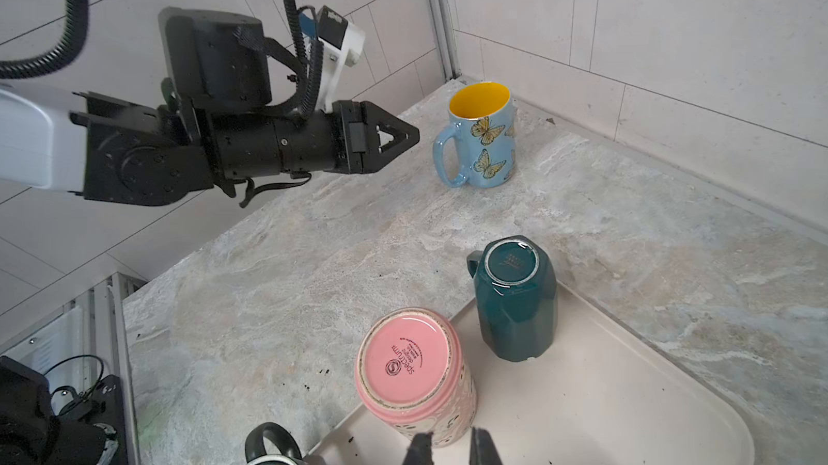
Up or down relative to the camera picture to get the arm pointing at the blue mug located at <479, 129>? up
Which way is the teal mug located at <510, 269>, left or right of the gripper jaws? right
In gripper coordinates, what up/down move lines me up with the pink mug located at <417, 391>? 11 cm down
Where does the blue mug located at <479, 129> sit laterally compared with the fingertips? 4 cm right
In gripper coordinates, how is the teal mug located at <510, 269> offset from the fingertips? 6 cm right, then 6 cm down, then 20 cm forward
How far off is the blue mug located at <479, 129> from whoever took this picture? 45 cm
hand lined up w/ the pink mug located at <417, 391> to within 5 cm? no
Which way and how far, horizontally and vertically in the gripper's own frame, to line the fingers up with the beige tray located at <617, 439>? 15 cm right, then 19 cm down
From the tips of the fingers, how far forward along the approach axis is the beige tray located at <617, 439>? 14 cm
